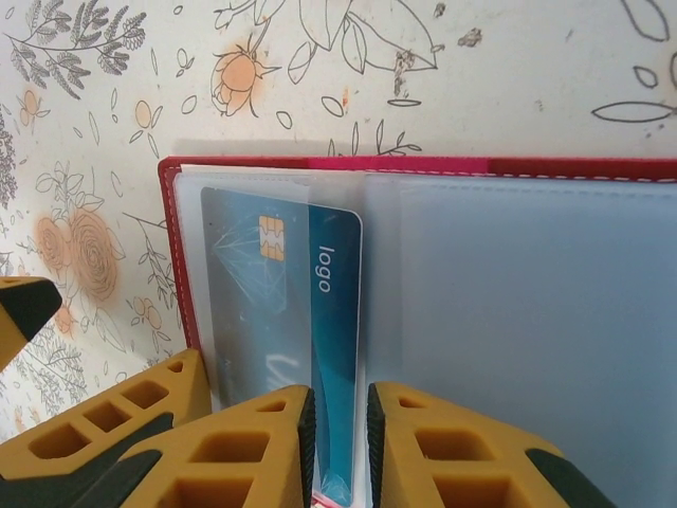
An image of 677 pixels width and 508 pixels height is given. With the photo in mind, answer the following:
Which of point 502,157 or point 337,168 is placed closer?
point 502,157

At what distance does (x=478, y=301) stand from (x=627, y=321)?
27 millimetres

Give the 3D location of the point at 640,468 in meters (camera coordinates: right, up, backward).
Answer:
(0.057, -0.041, -0.079)

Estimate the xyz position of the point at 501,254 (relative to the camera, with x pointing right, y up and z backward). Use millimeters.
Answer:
(33, 0, -83)

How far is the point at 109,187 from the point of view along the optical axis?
0.546ft

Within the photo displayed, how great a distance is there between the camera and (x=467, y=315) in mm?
92

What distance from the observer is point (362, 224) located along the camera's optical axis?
9.5cm

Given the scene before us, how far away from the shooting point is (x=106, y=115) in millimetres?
158

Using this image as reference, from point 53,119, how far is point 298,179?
14.4cm

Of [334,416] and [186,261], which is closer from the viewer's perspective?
[334,416]

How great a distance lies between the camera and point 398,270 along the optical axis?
0.097m

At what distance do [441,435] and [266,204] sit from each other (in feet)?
0.227

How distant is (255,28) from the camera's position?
110 mm

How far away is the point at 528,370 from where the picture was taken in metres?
0.087

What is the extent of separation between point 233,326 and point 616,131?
0.109 m

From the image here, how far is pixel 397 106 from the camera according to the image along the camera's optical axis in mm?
92

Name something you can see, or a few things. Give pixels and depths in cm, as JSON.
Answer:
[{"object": "card holder", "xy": [423, 165], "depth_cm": 9.1}, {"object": "teal credit card", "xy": [333, 307], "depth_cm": 10.4}]

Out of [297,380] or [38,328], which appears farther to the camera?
[38,328]
